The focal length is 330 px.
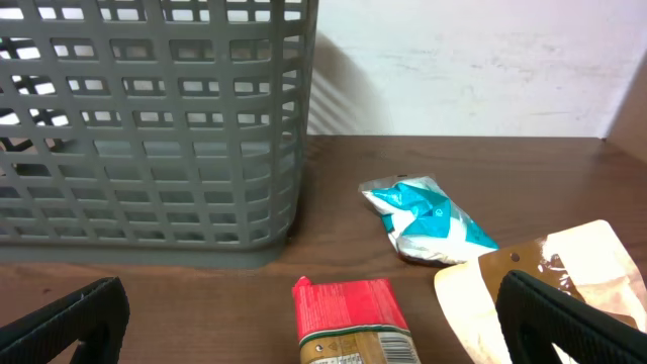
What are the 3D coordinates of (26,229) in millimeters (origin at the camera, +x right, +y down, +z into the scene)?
(-263, 43, 291)

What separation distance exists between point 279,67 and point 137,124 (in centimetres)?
10.7

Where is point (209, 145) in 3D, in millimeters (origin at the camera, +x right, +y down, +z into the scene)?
(-80, -26, 238)

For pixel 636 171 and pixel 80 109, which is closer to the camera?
pixel 80 109

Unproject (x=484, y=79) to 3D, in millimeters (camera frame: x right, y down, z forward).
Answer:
(283, -174, 562)

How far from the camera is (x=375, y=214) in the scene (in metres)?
0.404

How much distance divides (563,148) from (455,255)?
0.429 metres

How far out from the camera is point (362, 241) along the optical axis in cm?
36.4

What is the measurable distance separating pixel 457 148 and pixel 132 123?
504 millimetres

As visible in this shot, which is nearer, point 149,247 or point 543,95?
point 149,247

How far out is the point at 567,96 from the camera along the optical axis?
1.883 ft

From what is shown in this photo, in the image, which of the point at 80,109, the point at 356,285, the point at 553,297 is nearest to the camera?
the point at 553,297

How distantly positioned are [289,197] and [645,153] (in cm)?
61.4

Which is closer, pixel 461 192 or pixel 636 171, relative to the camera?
pixel 461 192

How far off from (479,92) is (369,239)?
0.376 m

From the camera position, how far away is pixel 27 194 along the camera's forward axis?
263 millimetres

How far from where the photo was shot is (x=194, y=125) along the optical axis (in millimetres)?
228

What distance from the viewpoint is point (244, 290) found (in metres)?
0.303

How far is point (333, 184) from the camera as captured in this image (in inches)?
18.25

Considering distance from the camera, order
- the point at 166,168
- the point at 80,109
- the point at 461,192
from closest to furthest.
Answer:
the point at 80,109, the point at 166,168, the point at 461,192

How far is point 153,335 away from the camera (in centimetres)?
26.3

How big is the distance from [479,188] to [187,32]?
0.417 m

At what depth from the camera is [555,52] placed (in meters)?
0.536
